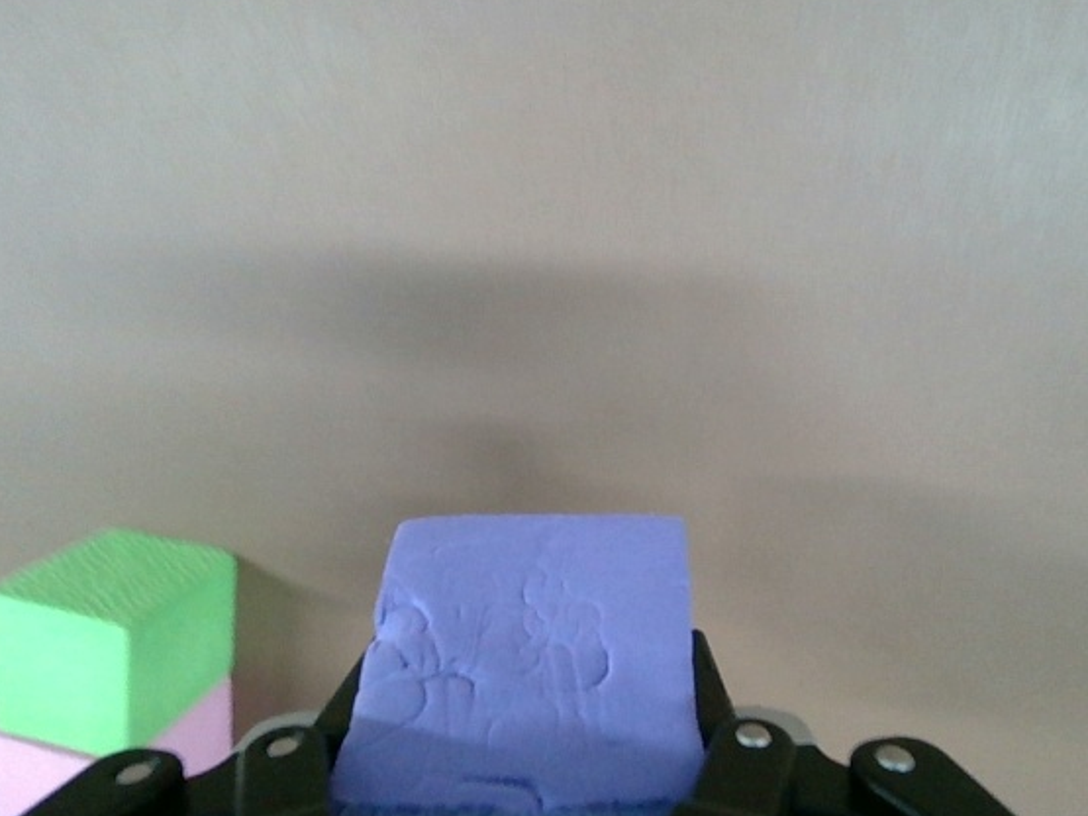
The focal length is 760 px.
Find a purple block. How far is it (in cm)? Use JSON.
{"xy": [528, 681], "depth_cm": 11.7}
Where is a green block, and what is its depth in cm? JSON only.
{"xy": [108, 636], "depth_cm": 27.1}
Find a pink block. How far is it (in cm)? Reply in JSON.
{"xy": [26, 769], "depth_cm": 29.2}
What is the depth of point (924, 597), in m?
0.265
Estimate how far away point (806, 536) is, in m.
0.269
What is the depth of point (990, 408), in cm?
24.7
